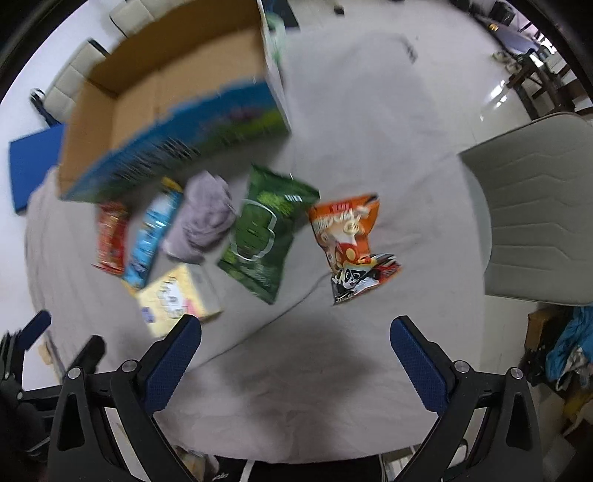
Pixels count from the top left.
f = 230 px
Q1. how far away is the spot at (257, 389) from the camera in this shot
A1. 18.3 centimetres

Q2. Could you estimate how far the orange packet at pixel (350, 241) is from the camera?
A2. 17.2 centimetres

